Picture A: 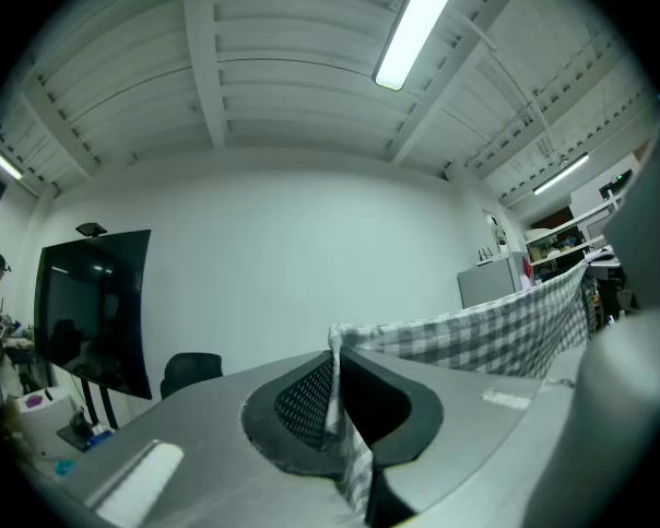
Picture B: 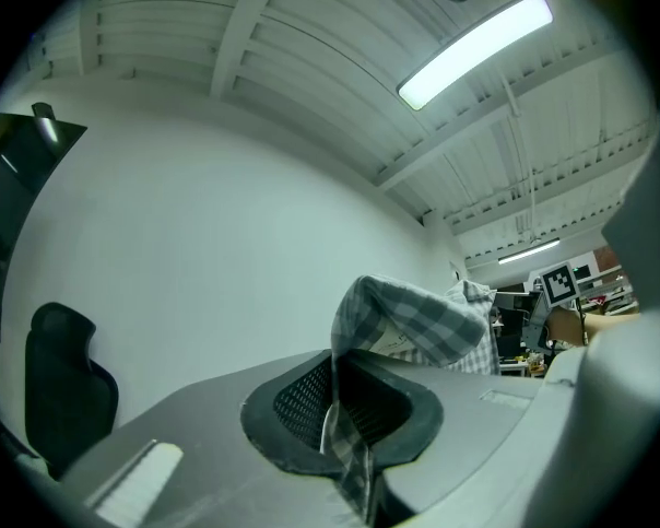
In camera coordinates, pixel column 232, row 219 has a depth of 2.4 feet.
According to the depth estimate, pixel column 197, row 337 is 1.7 feet from the camera.
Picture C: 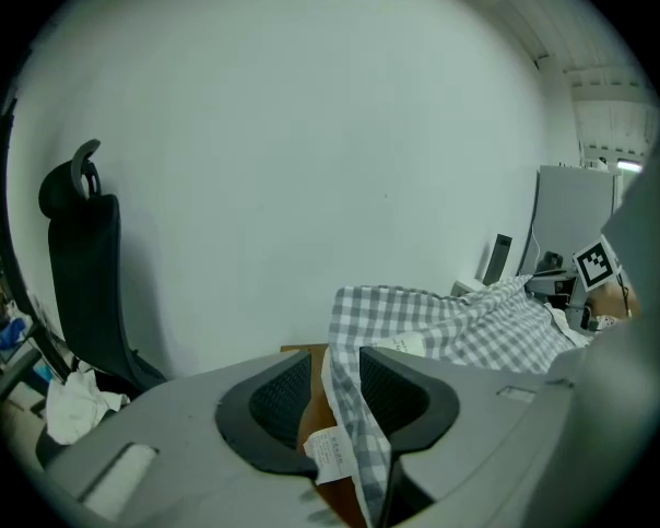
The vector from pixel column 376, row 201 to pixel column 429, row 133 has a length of 1.0 feet.
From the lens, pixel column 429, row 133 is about 1.2 feet away.
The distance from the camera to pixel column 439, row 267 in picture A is 4.2 feet.
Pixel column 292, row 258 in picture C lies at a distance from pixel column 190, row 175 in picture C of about 1.2 feet.
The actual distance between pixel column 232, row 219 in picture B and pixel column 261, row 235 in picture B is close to 0.6 feet.
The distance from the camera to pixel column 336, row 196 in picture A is 4.0 feet.
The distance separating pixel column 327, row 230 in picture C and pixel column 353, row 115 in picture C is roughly 1.0 feet.
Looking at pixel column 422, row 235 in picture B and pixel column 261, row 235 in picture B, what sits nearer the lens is pixel column 261, row 235 in picture B.
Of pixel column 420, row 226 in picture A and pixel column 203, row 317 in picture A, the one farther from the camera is pixel column 420, row 226 in picture A.
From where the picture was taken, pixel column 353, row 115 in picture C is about 1.1 feet away.
